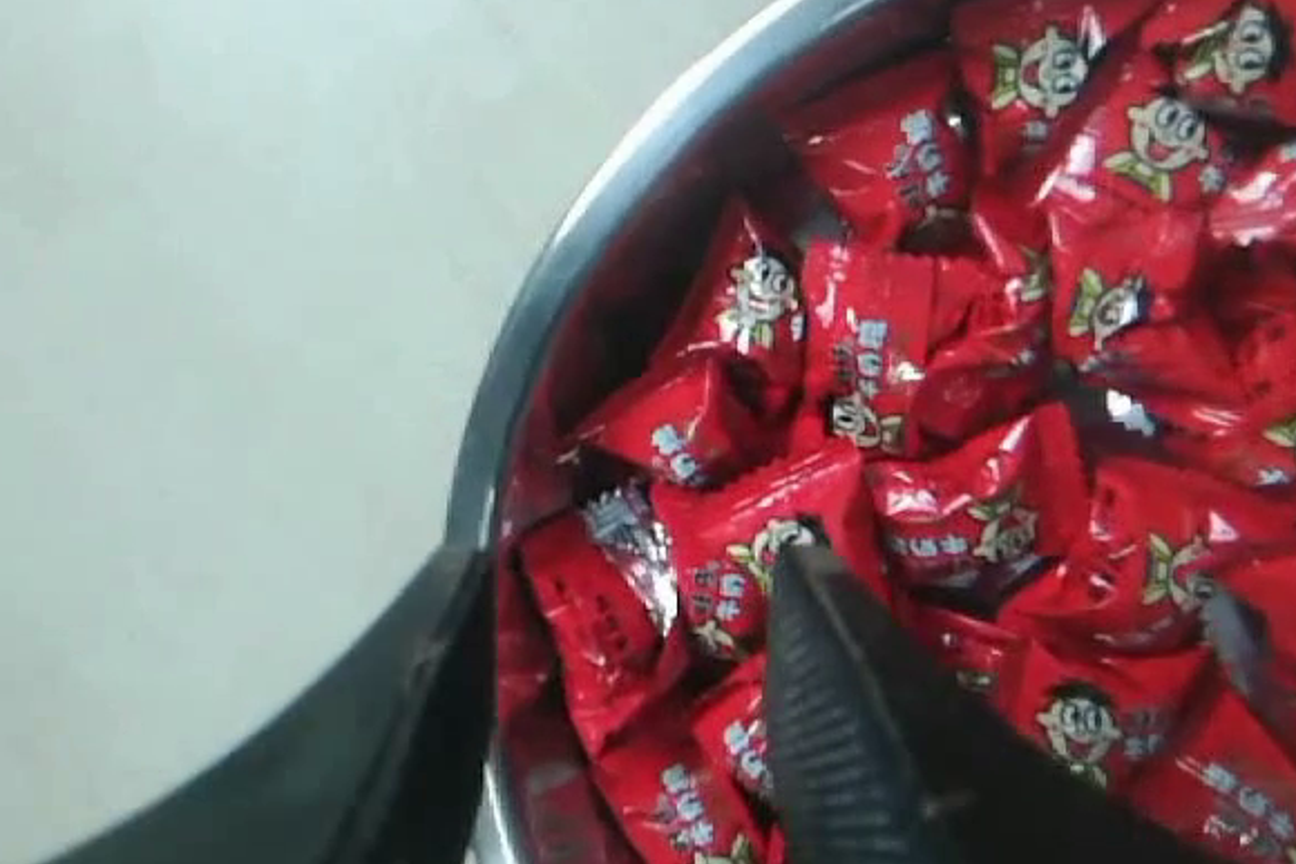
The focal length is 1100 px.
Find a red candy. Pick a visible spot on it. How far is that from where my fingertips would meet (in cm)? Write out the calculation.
Where the fingertips would meet: at (633, 621), depth ≈ 12.0 cm
Red candy: at (881, 144), depth ≈ 17.2 cm
Forward = object depth - fingertip depth = 17.2 - 12.0 = 5.2 cm
Right of the fingertips ≈ 3.8 cm
Down from the fingertips ≈ -6.1 cm
Total distance = √(forward² + right² + down²) = √(5.2² + 3.8² + (-6.1)²) = 8.9 cm
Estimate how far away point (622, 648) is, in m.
0.184
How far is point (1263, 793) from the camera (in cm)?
17.3
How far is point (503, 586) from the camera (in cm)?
18.0
